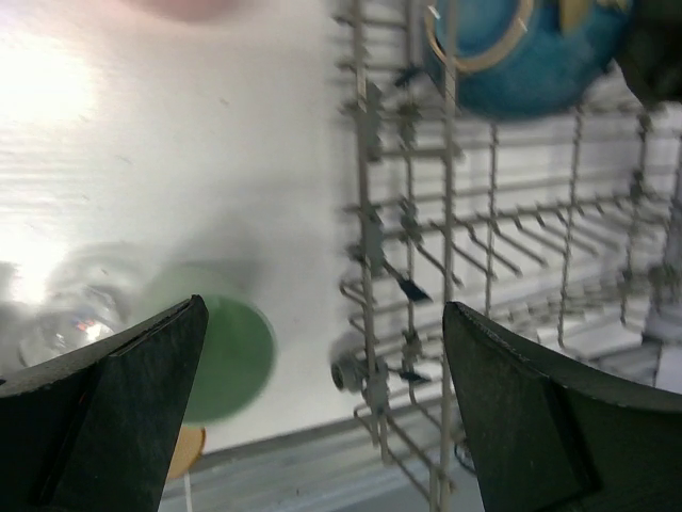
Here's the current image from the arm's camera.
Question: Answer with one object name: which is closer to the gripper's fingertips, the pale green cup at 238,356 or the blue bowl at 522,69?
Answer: the pale green cup

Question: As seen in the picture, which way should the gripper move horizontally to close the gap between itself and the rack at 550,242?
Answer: right

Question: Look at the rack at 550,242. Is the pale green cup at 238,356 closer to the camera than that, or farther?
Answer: closer

